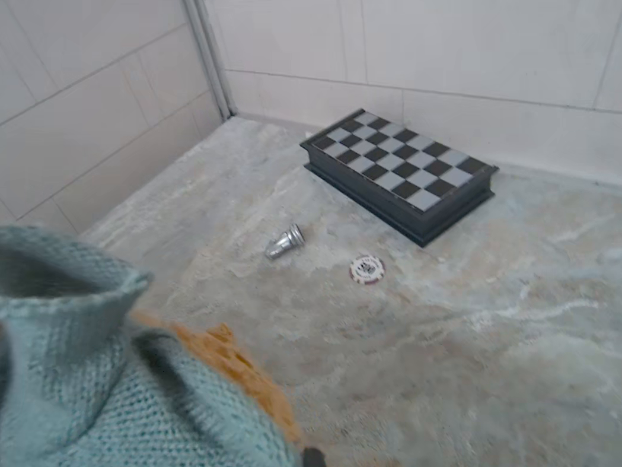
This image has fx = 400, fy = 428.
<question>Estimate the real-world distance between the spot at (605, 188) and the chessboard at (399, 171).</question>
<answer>24.2 cm</answer>
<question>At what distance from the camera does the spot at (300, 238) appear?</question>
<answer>50.1 cm</answer>
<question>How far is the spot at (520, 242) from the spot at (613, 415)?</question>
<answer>18.2 cm</answer>
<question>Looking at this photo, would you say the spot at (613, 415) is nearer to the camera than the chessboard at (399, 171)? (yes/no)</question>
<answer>Yes</answer>
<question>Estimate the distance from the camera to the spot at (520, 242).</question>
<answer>45.6 cm</answer>
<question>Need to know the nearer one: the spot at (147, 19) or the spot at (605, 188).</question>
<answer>The spot at (605, 188)</answer>
